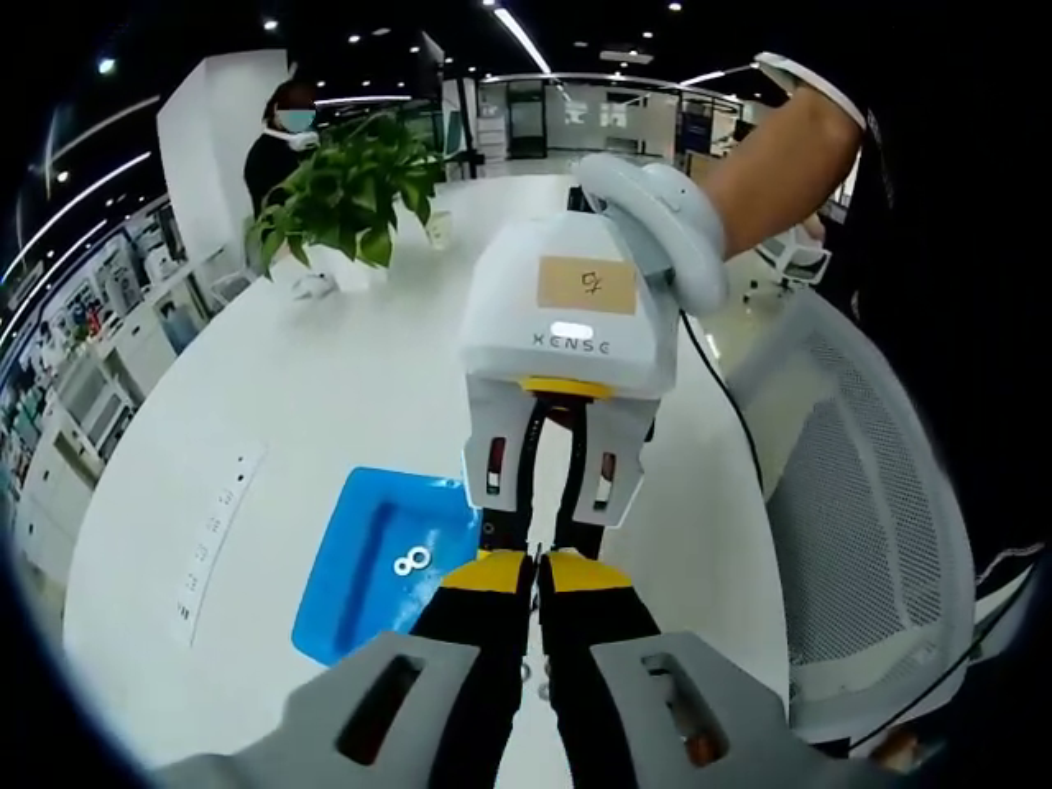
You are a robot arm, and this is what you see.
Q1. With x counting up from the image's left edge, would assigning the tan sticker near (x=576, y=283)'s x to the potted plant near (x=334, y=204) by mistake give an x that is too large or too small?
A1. too large

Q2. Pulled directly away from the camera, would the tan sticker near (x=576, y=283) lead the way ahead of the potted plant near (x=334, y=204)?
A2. no

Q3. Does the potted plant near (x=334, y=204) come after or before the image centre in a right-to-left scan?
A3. after

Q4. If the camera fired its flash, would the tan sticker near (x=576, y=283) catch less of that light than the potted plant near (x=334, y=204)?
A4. no

